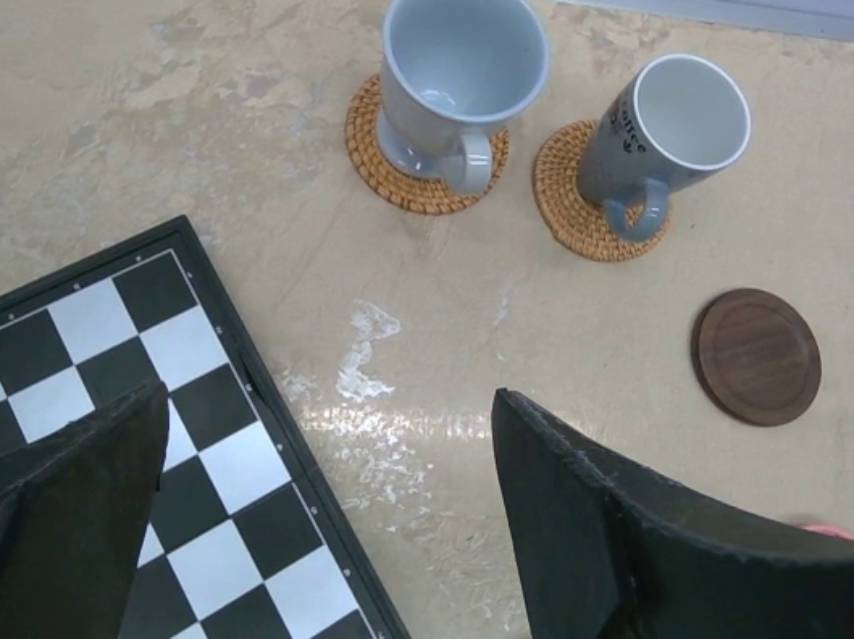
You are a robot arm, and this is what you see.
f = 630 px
1. How about the dark brown coaster at (753,346), does it exceed 0.05 metres across? (yes/no)
yes
2. What's the camera's distance to the chessboard? A rough figure will do.
0.31 metres
3. distance camera the dark brown coaster at (753,346)
A rough figure will do.
0.40 metres
4. How far back from the lens is the orange-tan coaster at (420,196)? A rough figure will do.
0.40 metres
